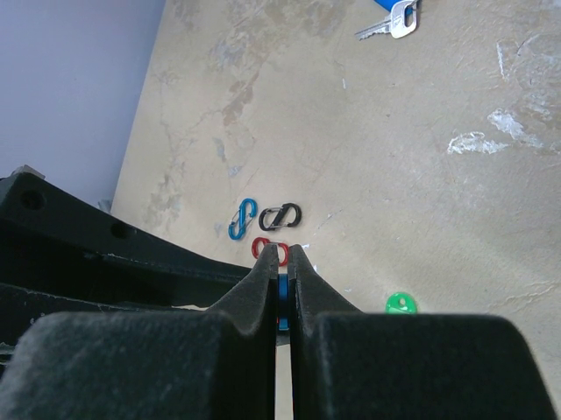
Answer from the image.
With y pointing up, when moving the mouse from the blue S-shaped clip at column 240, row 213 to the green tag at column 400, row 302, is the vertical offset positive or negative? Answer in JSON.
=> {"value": "negative"}
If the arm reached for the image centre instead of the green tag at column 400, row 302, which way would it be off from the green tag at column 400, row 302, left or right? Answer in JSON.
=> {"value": "left"}
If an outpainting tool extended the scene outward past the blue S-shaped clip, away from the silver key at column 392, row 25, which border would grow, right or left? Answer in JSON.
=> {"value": "left"}
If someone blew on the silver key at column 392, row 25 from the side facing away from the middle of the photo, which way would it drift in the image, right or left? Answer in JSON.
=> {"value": "left"}
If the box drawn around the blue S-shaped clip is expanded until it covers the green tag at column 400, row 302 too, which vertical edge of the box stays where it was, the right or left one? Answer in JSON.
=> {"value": "left"}
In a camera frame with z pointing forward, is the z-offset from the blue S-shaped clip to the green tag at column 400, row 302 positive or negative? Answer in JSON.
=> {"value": "negative"}
